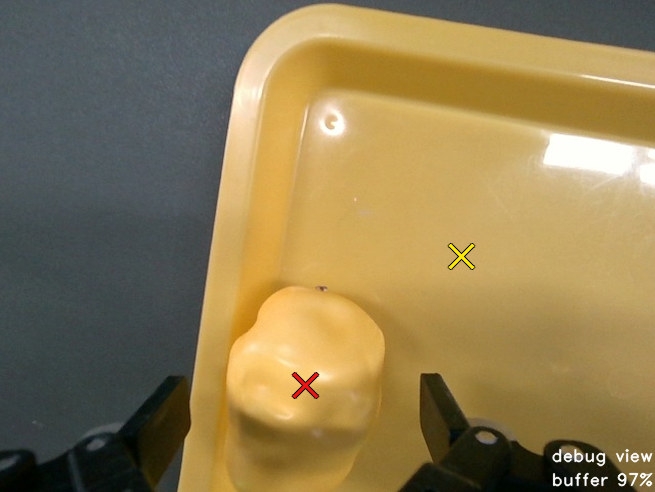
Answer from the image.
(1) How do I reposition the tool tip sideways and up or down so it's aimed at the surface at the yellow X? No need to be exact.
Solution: Right by 0.07 meters; up by 0.06 meters
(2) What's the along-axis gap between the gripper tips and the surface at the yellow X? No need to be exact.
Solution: 0.03 meters
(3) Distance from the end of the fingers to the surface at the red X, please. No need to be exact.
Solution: 0.02 meters
